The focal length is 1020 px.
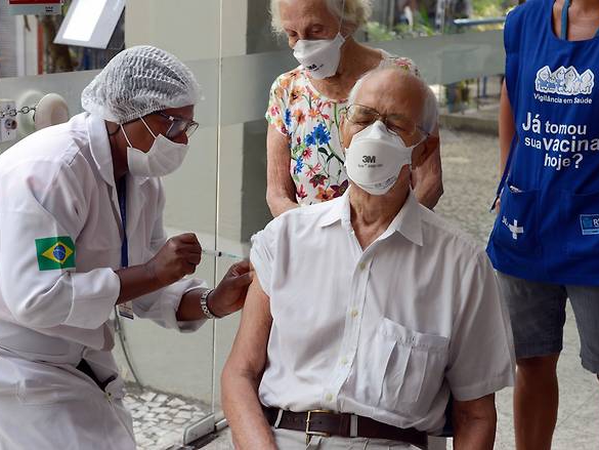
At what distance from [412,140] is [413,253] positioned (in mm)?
231

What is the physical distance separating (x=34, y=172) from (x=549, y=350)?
5.10 feet

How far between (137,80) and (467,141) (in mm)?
5078

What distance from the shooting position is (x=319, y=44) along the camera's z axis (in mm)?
2881

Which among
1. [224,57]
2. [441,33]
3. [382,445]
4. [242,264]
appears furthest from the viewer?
[441,33]

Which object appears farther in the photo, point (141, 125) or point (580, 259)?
point (580, 259)

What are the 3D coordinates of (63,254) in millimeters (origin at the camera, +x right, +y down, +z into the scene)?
(-483, 61, 2091)

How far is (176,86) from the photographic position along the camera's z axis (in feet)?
7.47

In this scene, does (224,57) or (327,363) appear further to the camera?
(224,57)

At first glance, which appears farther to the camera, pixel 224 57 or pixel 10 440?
pixel 224 57

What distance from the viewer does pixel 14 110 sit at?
8.58ft

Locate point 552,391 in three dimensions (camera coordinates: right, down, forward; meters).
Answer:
(0.74, 0.48, 2.96)

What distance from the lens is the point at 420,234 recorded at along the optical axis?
2090 millimetres

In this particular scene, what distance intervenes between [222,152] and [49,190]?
139 cm

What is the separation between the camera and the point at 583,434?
3618 millimetres

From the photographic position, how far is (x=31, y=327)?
2.21 m

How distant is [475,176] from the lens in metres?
7.20

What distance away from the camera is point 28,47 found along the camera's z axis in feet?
8.58

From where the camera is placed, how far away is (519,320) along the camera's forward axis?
9.41 ft

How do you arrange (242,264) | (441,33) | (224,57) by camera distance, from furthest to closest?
(441,33) > (224,57) > (242,264)

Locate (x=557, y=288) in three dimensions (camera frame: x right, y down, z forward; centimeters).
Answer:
(72, 18, 283)

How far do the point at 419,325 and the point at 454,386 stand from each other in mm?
164

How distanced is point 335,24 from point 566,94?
2.26 ft
